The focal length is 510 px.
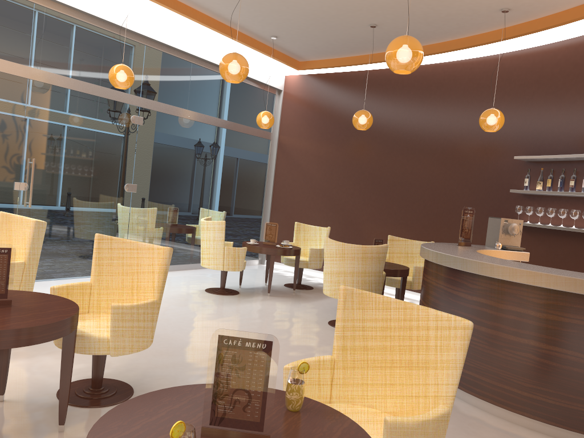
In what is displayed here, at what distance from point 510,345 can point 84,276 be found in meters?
5.60

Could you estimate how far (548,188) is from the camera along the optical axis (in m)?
6.37

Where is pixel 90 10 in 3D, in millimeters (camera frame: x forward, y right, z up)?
(6544, -2608, 2697)

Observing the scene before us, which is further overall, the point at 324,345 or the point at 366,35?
the point at 366,35

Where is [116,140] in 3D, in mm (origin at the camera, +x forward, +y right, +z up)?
(7178, -2489, 1121)

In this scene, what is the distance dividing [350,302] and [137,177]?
5773 mm

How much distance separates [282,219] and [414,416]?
8187mm

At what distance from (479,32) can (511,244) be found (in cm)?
331

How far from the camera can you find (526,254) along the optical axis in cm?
544

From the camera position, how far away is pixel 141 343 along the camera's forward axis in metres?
3.20

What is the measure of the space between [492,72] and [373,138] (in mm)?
2217

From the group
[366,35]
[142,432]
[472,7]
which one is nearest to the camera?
[142,432]

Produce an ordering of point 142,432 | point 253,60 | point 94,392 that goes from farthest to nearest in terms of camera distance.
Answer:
point 253,60, point 94,392, point 142,432

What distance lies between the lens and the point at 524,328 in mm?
3520

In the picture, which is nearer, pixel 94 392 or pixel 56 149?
pixel 94 392

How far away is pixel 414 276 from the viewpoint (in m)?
6.81

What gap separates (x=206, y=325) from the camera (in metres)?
5.27

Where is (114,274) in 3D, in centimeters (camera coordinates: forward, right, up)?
(363, -128, -40)

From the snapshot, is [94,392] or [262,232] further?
[262,232]

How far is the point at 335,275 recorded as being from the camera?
5.62 metres

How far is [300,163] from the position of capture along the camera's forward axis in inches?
385

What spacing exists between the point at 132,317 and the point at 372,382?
4.99 ft

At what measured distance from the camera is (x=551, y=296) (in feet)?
11.2
